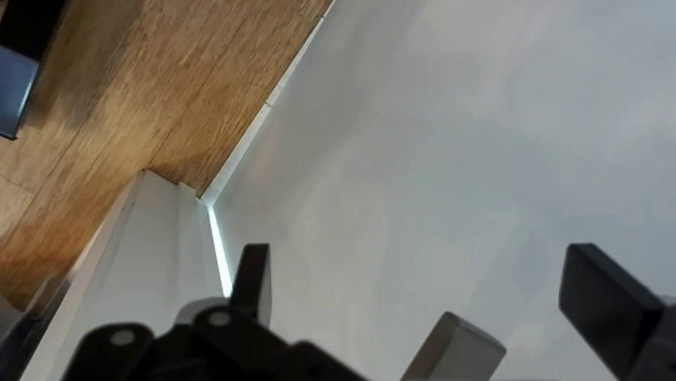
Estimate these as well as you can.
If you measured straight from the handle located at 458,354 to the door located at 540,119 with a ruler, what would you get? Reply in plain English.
The actual distance between the handle located at 458,354 and the door located at 540,119 is close to 30.4cm.
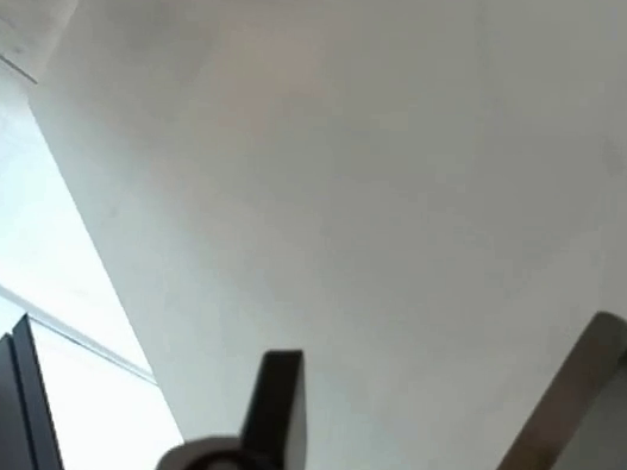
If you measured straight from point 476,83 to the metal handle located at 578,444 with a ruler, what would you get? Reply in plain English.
The actual distance between point 476,83 and the metal handle located at 578,444 is close to 20.4cm.
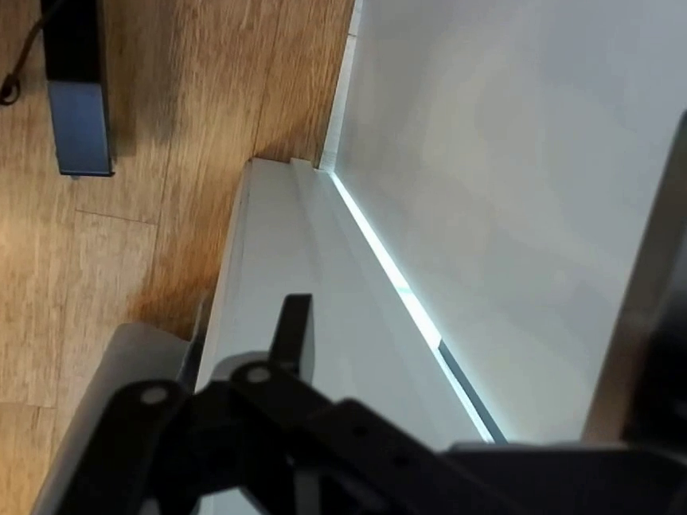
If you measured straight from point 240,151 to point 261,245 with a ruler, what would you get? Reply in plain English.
The actual distance between point 240,151 and point 261,245 is close to 54.4cm.
